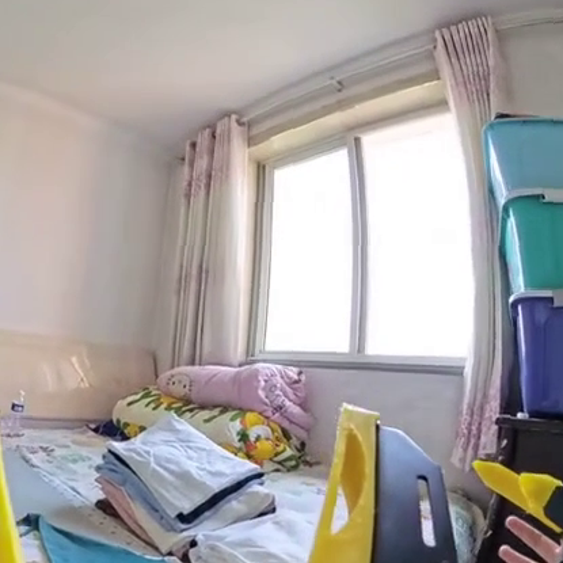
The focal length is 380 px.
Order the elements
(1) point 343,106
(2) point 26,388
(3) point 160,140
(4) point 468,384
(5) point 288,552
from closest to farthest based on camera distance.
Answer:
(5) point 288,552
(4) point 468,384
(2) point 26,388
(1) point 343,106
(3) point 160,140

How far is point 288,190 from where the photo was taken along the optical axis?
2.710 metres

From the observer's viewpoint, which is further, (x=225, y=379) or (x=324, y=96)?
(x=324, y=96)

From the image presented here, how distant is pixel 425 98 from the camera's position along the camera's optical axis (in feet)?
6.880

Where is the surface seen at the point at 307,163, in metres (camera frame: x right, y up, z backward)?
(0.200, 0.810, -2.665)

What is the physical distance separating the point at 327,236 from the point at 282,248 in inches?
13.35

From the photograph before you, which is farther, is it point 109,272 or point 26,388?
point 109,272

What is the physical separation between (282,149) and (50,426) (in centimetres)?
240.0

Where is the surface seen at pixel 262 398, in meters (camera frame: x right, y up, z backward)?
(-0.071, -0.492, -1.587)

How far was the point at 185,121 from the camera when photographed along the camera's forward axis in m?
2.821

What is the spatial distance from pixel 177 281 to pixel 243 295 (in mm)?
532

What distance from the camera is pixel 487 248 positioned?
1496 millimetres

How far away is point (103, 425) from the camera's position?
1.864 metres

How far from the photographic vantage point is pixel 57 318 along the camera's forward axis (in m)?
2.144

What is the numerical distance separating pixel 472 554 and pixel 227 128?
107.92 inches

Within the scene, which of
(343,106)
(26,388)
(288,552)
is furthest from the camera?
(343,106)

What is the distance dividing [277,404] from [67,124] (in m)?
2.395

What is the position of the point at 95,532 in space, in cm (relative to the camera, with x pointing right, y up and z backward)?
(-35.6, -49.6, -57.8)

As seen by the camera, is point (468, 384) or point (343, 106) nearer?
point (468, 384)

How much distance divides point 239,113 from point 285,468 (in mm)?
2395

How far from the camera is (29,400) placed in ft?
5.928

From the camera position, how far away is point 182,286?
2570 millimetres

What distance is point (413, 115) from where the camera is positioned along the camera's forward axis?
86.51 inches
